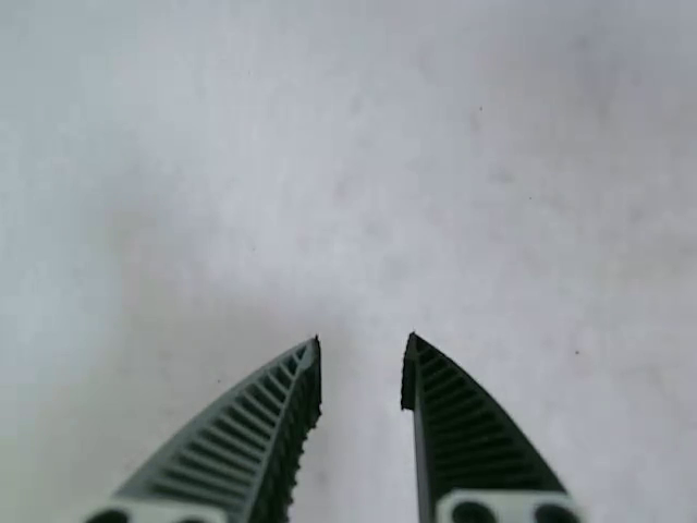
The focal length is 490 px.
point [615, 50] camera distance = 158 mm
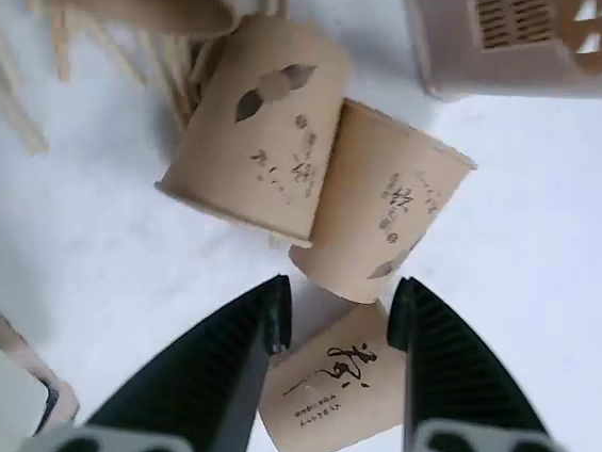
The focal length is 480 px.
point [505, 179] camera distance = 306 mm
